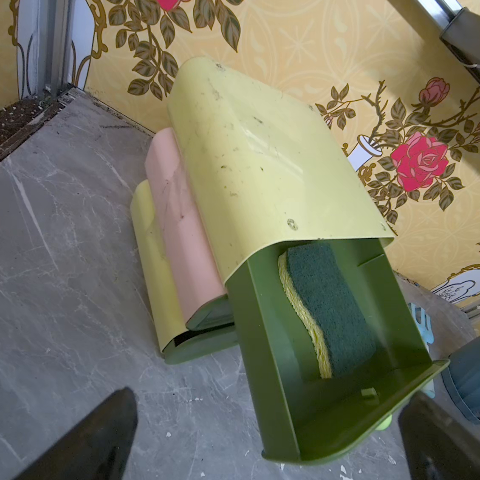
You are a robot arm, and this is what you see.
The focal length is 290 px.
forward reach from the jaw tips to the sponge at [317, 289]: 0.152m
sideways offset of the sponge at [317, 289] from fingertips: 0.049m right
